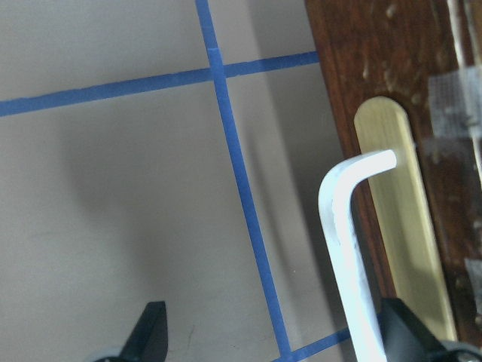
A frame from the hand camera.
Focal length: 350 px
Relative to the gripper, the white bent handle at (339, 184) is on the right.
